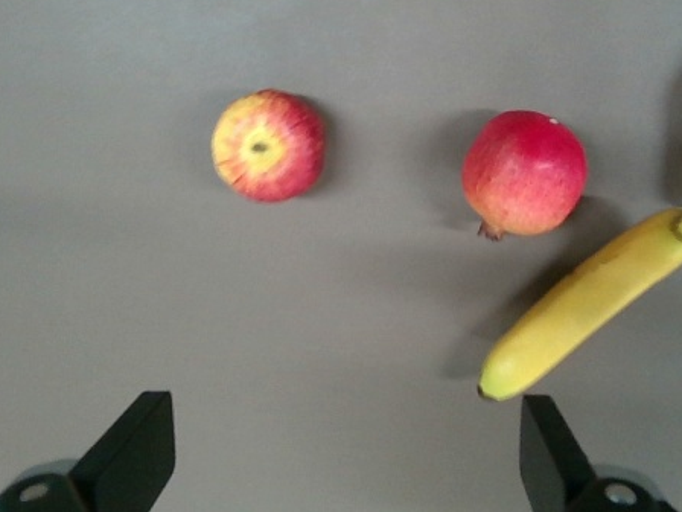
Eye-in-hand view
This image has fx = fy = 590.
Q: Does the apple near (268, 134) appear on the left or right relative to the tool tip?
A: Left for the apple near (268, 134).
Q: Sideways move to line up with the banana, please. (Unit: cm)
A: Probably 16.2 cm to the right.
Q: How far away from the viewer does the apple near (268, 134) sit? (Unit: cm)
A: Roughly 36.3 cm.
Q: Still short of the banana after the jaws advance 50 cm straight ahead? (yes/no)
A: No.
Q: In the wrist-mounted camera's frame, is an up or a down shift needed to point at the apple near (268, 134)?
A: Move the hand up.
